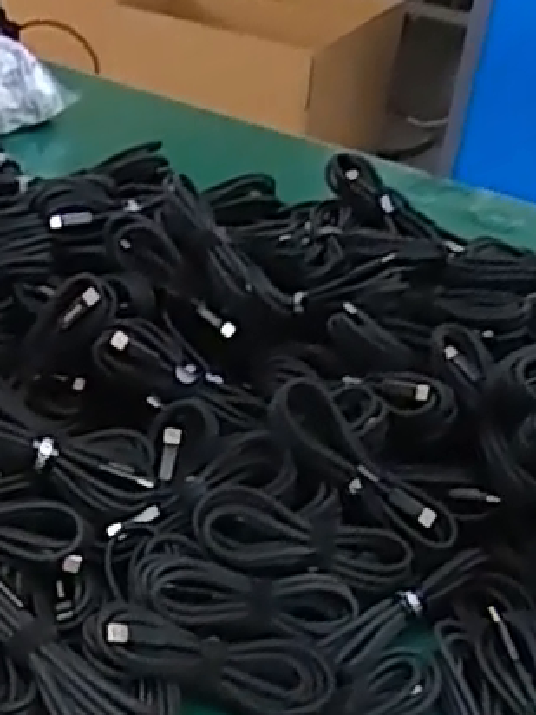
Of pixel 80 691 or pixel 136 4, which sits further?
pixel 136 4

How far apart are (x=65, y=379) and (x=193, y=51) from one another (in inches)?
71.31

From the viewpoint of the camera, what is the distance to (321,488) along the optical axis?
48.2 cm

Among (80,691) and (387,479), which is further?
(387,479)

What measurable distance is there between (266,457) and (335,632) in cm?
9.3

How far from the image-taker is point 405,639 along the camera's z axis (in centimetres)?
45.8

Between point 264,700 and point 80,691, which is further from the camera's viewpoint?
point 264,700

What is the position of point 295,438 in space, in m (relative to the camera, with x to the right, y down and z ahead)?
(0.013, 0.040, 0.490)

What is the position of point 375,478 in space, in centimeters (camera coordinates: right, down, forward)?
(5.2, 6.0, 49.3)

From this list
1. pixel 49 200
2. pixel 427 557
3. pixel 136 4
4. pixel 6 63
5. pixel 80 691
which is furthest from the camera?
pixel 136 4

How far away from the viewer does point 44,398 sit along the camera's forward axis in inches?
20.98

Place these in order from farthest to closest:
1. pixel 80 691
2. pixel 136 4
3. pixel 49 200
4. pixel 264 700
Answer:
pixel 136 4 > pixel 49 200 > pixel 264 700 > pixel 80 691

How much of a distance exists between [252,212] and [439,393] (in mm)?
208

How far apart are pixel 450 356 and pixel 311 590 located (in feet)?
0.53

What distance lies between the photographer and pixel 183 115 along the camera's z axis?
978 millimetres

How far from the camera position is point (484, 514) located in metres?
0.51

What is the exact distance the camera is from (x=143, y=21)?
7.773 ft

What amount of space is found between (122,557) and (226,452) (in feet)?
0.25

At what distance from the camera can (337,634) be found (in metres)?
0.44

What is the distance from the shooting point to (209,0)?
2.53 metres

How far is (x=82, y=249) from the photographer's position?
0.61 meters

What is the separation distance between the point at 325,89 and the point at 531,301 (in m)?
1.82

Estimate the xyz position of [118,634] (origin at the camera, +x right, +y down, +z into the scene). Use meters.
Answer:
(-0.060, 0.112, 0.386)
